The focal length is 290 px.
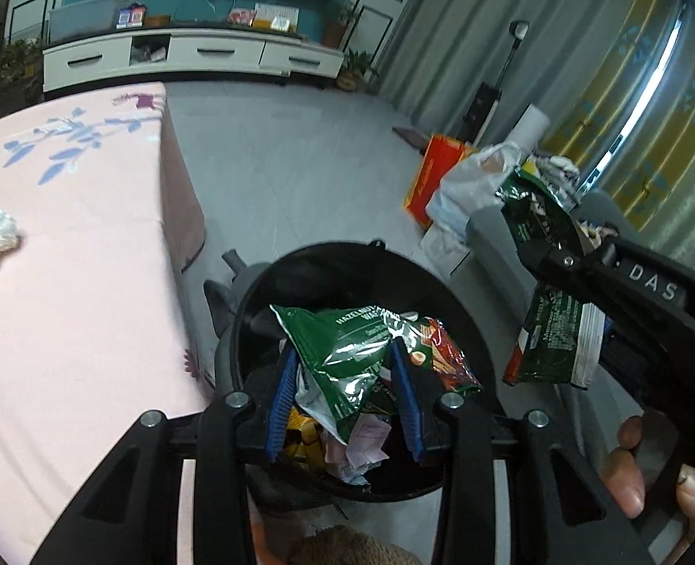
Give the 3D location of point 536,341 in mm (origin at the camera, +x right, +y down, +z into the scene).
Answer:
(105, 34, 136)

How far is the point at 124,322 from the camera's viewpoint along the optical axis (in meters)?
0.151

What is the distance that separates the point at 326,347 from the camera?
110mm

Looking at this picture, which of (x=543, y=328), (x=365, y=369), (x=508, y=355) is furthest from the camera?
(x=508, y=355)

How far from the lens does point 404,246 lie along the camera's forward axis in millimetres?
1006

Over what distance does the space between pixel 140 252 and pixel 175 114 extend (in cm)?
129.4

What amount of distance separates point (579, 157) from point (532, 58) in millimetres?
675

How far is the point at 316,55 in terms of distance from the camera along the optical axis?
5.018 ft

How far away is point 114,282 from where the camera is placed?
16.1 cm

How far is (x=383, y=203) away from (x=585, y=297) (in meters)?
1.082

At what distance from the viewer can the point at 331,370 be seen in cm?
10.5

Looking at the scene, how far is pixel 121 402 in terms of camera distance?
0.404 feet

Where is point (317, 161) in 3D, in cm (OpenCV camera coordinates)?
(-12.4, -50.3, 114.9)

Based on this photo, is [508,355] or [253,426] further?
[508,355]

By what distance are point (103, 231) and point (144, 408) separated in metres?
0.150

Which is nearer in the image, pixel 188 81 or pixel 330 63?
pixel 188 81

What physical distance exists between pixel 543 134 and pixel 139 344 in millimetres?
1761

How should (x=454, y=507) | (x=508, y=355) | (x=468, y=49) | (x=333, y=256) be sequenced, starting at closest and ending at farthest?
(x=454, y=507), (x=333, y=256), (x=508, y=355), (x=468, y=49)

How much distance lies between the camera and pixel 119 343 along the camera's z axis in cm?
14.2

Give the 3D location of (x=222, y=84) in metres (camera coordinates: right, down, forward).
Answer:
(-0.766, -1.206, 1.373)

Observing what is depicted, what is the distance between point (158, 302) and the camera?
6.71 inches

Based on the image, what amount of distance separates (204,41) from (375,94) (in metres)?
1.575

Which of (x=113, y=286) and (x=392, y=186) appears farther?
(x=392, y=186)
